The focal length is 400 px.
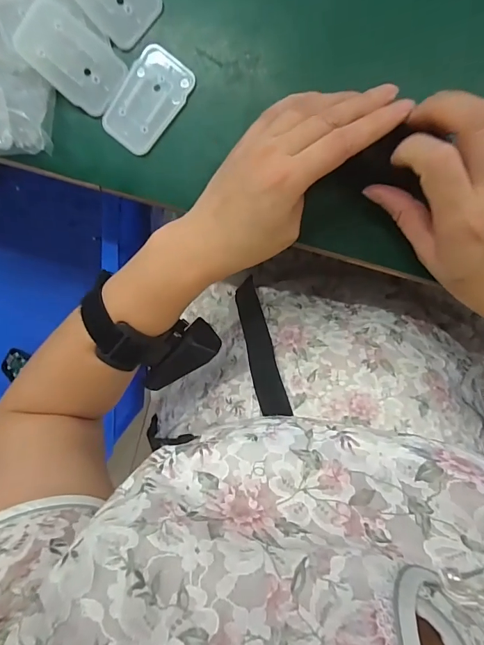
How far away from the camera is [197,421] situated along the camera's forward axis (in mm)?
354

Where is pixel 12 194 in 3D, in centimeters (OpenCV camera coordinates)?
(-32.4, -18.1, 53.6)

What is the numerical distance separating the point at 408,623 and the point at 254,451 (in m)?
0.095

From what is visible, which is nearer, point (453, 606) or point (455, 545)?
point (453, 606)

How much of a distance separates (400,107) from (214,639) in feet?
0.904

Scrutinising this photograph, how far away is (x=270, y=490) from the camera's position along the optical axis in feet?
0.700

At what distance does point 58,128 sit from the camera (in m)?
0.290

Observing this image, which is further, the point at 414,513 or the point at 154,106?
the point at 154,106

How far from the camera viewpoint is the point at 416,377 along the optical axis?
0.319 metres

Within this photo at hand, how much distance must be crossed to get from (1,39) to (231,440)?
0.301 meters

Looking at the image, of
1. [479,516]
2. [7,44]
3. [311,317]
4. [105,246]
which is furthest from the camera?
[105,246]

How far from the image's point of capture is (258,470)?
21.5cm

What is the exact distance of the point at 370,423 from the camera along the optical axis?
29.7 cm

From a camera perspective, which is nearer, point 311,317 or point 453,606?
point 453,606

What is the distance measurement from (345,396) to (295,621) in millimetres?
166

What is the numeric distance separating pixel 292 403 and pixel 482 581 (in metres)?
0.148

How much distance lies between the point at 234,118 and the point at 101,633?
29.3cm

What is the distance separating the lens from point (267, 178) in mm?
227

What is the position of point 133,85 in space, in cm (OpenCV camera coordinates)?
(-7.8, -17.2, 27.5)

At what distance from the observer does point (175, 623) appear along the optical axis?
15.6 centimetres

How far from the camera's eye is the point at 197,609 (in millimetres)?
158

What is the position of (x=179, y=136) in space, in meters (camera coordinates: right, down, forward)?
(-0.047, -0.138, 0.284)

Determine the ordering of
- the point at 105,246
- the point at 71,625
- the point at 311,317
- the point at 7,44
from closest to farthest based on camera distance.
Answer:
the point at 71,625 < the point at 7,44 < the point at 311,317 < the point at 105,246
